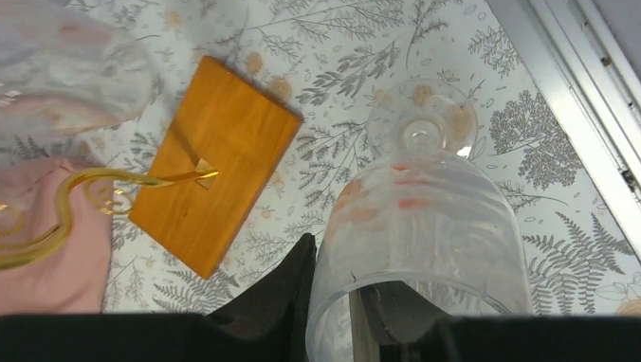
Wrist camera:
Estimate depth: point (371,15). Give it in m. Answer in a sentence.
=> Point (371,15) sits 0.378 m from the camera.
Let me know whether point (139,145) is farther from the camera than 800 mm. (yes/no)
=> No
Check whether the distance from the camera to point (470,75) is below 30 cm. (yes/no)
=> No
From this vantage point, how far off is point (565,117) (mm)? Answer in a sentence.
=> In this image, the depth of point (565,117) is roughly 342 mm.
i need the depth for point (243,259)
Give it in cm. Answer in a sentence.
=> From where the picture was taken, point (243,259) is about 46.4 cm away.
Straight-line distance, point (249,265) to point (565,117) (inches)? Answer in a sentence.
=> Measured in 3D, the distance from point (249,265) to point (565,117) is 13.7 in.
